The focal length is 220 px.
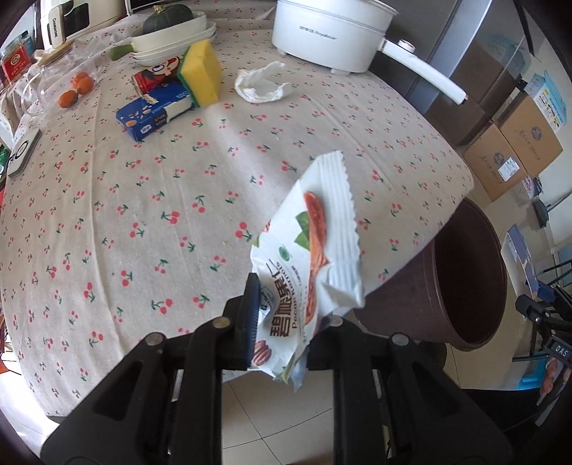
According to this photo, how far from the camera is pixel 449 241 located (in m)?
0.363

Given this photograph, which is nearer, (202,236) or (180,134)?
(202,236)

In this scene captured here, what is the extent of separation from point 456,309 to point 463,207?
0.229 m

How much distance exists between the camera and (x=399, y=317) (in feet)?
0.996

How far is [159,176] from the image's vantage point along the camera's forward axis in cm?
19.1

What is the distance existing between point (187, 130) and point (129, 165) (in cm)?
7.7

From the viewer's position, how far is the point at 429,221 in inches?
7.85

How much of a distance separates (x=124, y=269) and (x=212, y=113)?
0.631 ft

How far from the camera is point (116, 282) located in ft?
0.472

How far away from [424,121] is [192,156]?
408 millimetres

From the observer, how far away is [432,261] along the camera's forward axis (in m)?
0.219

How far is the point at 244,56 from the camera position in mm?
309

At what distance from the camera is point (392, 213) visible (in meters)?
0.195

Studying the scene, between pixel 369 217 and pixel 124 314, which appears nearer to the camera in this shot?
pixel 124 314

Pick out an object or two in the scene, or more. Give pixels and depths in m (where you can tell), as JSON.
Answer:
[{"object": "crumpled white tissue", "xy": [263, 83]}, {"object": "cherry-print tablecloth", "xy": [143, 200], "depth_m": 0.178}, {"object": "crinkled white pecan snack wrapper", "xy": [311, 257]}, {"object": "round dark-brown bin", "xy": [465, 286]}]

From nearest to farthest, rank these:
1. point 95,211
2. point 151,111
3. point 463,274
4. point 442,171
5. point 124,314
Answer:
point 124,314 → point 95,211 → point 151,111 → point 442,171 → point 463,274

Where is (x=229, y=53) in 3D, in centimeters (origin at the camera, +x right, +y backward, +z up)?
(-8.8, -31.1, 31.9)

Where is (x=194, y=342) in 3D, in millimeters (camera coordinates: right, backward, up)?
(-29, -65, -41)
